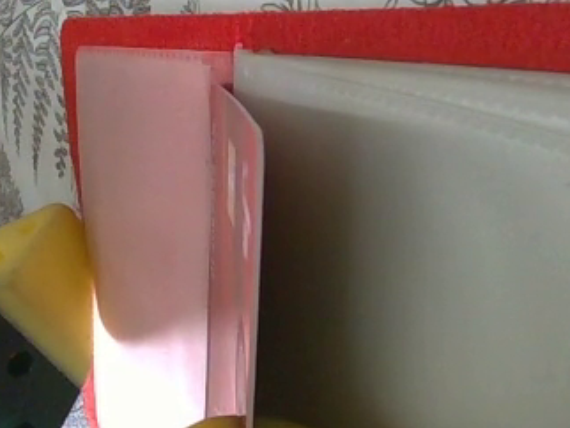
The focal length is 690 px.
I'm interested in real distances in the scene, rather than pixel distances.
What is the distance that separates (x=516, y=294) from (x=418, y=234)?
1.4 centimetres

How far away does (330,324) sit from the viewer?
0.322 ft

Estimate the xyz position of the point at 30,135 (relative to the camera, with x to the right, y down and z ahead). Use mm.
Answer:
(-78, -24, 206)

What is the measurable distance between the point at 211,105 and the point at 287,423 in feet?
0.176

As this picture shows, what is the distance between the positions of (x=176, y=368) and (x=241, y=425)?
0.055 metres

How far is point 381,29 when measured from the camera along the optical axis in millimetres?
84

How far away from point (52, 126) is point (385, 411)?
5.35 inches

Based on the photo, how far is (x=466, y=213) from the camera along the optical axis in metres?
0.076

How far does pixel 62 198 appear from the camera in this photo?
19.0cm

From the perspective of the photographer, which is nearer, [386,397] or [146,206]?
[386,397]

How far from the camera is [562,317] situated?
0.068 meters

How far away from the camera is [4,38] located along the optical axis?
0.219 metres

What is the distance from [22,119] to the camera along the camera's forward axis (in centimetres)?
21.2

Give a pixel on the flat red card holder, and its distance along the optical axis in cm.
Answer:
[461,32], 7.6 cm

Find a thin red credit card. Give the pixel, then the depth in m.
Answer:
(238, 227), 0.100 m

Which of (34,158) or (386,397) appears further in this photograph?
(34,158)

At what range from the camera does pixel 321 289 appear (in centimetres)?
9.9

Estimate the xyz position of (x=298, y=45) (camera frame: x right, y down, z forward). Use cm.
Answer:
(0.2, -2.4, 9.7)
